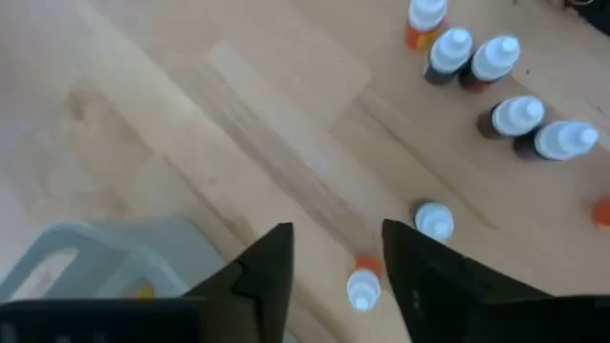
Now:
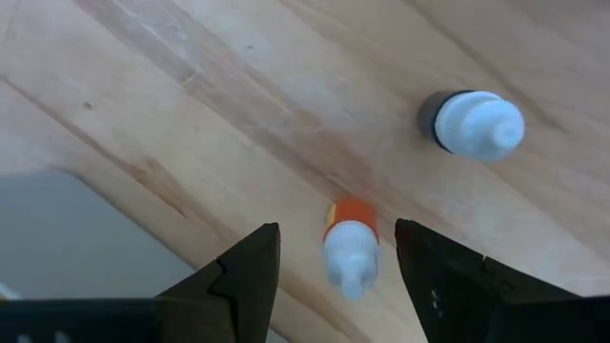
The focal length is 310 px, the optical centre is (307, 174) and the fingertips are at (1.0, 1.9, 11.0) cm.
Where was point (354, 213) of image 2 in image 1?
[366, 265]
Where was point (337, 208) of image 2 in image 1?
[356, 261]
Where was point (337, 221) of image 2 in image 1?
[356, 268]
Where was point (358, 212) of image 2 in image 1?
[369, 265]
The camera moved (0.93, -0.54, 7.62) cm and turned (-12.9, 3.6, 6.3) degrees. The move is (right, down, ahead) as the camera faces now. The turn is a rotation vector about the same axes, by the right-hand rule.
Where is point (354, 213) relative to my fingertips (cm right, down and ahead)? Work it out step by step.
In image 1: (366, 265)
Lens distortion: small
With the camera's turn undone = (366, 265) rotated by (12.9, -3.6, -6.3) degrees = (350, 187)
Parallax in y = 187 - 213 = -26 px
Pixels from centre = 187 - 174 = 13 px
Depth = (focal length · move down - pixels from centre · move ahead) / parallax = (310 · (-0.54) - 13 · 7.62) / (-26) = (-167.4 - 99.06) / (-26) = -266.46 / (-26) = 10.2 cm
Right of the camera = (x - centre x) · depth / focal length = (354 - 307) · 10.2 / 310 = 1.5 cm
Down from the camera = (y - centre y) · depth / focal length = (213 - 174) · 10.2 / 310 = 1.3 cm
Offset = (right, down, depth) - fingertips = (1.5, 1.3, 10.2) - (1.0, 1.9, 11.0) = (0.5, -0.6, -0.8) cm
If I closed now, would that point be between the fingertips? yes
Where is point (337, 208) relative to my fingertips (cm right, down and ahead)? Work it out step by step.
In image 1: (356, 261)
Lens distortion: small, but the point shifts too little to triangulate reliably
Estimated depth ≈ 11.1 cm
Right of the camera = (x - centre x) · depth / focal length = (337 - 307) · 11.1 / 310 = 1.1 cm
Down from the camera = (y - centre y) · depth / focal length = (208 - 174) · 11.1 / 310 = 1.2 cm
Offset = (right, down, depth) - fingertips = (1.1, 1.2, 11.1) - (1.0, 1.9, 11.0) = (0.1, -0.7, 0.1) cm
If I closed now, would that point be between the fingertips? yes
